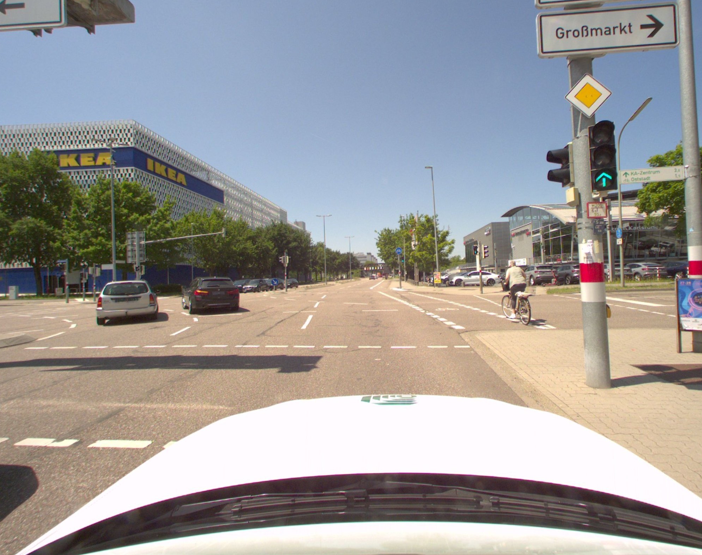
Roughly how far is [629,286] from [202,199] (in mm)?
84079

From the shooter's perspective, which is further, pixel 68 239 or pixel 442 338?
pixel 68 239

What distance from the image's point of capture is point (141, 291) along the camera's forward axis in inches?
479

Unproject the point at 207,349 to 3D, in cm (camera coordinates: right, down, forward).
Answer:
(-286, 142, 730)

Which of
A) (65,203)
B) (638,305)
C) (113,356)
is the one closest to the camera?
(113,356)

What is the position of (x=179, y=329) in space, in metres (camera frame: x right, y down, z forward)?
(-4.80, 1.45, 10.30)

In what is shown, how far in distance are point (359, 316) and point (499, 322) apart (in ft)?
14.9

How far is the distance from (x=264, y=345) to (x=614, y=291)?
18.5 metres

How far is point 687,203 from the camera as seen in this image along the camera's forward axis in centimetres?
1560

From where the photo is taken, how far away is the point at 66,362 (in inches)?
264

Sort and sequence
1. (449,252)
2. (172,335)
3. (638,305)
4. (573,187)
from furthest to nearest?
(449,252) → (638,305) → (172,335) → (573,187)

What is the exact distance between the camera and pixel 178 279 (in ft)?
240

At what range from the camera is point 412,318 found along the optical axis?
35.3ft

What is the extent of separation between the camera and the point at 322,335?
827 cm

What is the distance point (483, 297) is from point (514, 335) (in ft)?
35.2

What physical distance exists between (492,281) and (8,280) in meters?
78.8

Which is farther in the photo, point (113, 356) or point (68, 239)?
point (68, 239)

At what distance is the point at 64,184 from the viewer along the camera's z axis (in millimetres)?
49071

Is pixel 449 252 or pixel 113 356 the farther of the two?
pixel 449 252

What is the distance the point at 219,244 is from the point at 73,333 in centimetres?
4410

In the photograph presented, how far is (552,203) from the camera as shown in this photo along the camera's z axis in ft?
154

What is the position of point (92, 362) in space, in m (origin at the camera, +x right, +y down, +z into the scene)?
(-4.50, 1.46, 6.56)

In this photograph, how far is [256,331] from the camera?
9.23 meters
